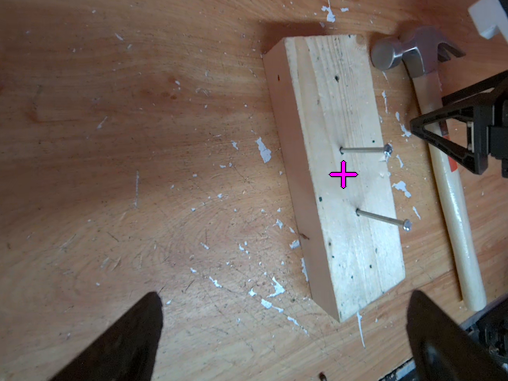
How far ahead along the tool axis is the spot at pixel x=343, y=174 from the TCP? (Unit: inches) 4.5
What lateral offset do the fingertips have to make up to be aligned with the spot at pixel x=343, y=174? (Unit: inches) right: 1.8
